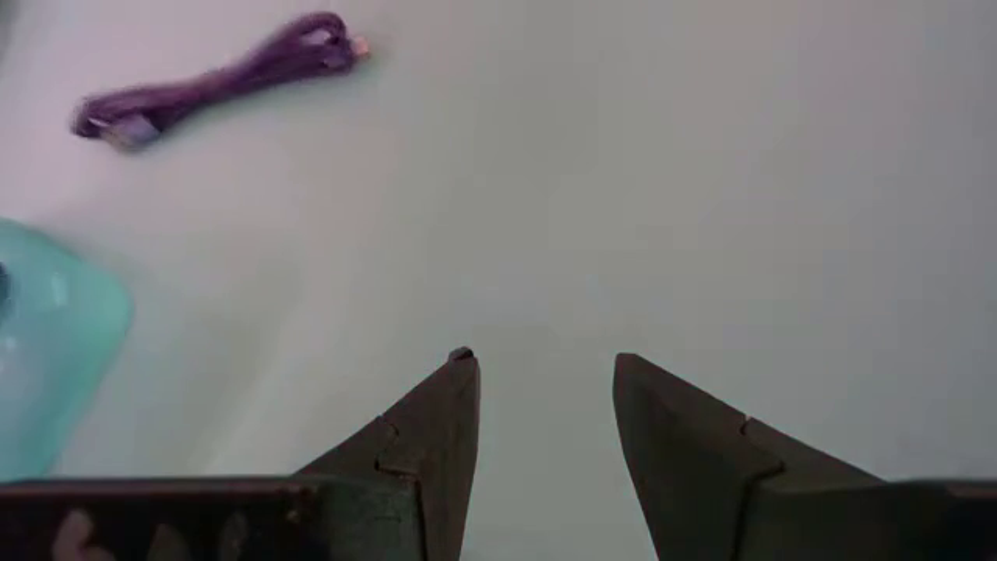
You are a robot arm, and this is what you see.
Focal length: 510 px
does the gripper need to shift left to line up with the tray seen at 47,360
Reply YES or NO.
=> YES.
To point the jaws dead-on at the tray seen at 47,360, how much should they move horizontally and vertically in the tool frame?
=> 24.2 centimetres to the left and 6.7 centimetres down.
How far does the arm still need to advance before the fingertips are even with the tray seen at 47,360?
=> 12.8 centimetres.
